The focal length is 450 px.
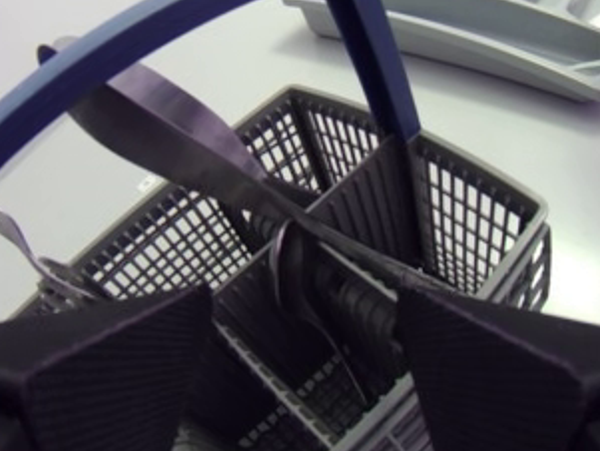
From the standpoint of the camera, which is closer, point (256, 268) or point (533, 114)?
point (256, 268)

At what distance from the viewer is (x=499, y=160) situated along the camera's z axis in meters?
0.31

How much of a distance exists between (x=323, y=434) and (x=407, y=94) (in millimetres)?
125

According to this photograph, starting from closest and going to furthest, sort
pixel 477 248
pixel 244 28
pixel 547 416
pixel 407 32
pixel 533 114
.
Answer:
pixel 547 416 → pixel 477 248 → pixel 533 114 → pixel 407 32 → pixel 244 28

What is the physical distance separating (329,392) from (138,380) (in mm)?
185

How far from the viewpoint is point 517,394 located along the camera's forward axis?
5.7cm

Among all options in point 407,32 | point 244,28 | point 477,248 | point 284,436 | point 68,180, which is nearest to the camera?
point 477,248

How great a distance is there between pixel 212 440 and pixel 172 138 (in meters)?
0.14

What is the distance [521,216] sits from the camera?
0.496ft

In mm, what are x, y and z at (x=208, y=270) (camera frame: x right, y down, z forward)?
(-52, 26, 251)

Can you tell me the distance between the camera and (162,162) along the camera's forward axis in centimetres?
13.6

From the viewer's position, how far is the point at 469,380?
72mm

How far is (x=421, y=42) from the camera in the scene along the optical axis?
1.263 ft

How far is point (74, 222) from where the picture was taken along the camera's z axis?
16.45 inches

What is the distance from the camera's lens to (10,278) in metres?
0.40

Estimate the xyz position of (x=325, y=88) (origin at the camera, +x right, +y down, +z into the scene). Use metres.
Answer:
(0.025, -0.132, 0.424)

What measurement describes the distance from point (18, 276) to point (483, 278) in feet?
1.38

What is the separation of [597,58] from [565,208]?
0.17 metres

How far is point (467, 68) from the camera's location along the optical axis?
1.244 ft

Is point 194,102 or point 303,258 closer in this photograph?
point 303,258

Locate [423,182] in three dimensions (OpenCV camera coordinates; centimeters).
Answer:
(5.5, -1.8, 19.4)

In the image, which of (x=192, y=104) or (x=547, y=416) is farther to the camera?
(x=192, y=104)

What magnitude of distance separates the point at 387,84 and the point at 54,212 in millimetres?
412
